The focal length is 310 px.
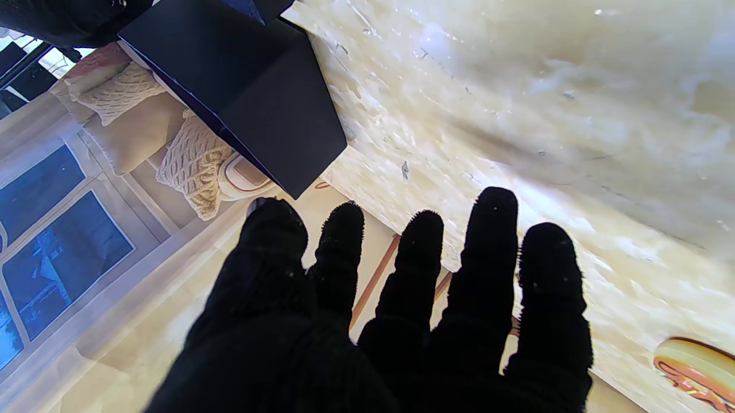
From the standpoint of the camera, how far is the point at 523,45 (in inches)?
4.14

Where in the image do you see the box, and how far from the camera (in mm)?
(246, 86), 185 mm

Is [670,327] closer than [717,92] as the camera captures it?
No

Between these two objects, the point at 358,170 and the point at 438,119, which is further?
the point at 358,170

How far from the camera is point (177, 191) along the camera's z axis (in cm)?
63.2

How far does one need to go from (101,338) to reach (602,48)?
0.711 meters

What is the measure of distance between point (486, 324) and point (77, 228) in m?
0.838

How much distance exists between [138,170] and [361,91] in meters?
0.690

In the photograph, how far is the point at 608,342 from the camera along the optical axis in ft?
0.836

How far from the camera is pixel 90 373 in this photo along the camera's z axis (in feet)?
1.615

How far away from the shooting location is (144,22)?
0.220 meters

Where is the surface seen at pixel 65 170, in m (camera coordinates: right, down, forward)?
(-0.731, -0.100, 0.755)

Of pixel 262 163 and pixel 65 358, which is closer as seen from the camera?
pixel 262 163

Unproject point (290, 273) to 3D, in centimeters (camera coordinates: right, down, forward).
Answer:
(-1.8, 1.5, 7.7)

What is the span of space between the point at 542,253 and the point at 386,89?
12.5 cm

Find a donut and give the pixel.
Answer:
[695,366]

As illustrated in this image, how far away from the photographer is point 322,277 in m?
0.127

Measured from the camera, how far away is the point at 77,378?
1.611 ft

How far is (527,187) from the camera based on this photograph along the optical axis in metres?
0.166
